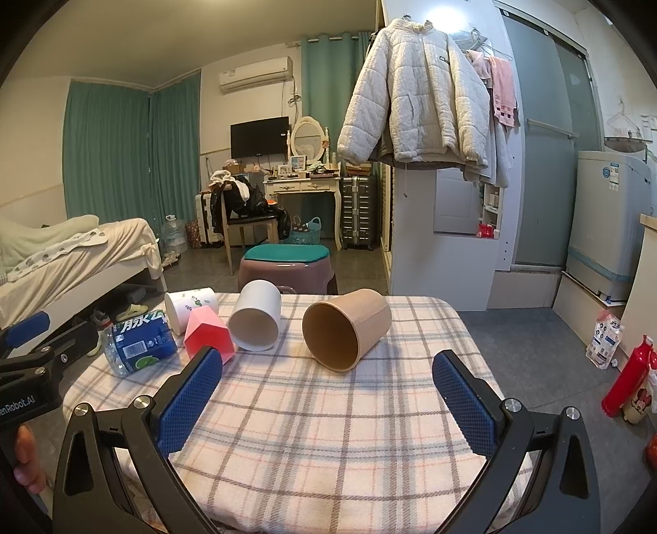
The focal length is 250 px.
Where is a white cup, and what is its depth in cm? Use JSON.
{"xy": [254, 323], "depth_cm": 32.4}
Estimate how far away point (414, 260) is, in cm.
126.1
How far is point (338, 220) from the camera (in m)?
2.377
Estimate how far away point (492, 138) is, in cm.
88.8
